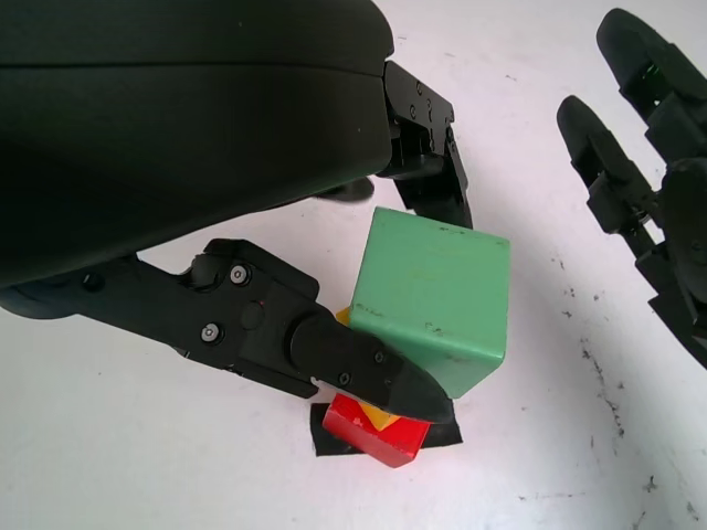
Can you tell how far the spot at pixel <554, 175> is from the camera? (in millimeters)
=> 314 mm.
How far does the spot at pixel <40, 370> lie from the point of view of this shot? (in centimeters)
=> 24.0 cm.
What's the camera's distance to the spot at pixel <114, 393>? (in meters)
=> 0.239 m.
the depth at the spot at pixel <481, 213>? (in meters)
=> 0.298 m.
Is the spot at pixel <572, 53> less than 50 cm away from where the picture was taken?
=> Yes.
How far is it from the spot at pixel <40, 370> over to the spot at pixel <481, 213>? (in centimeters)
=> 28.5 cm.
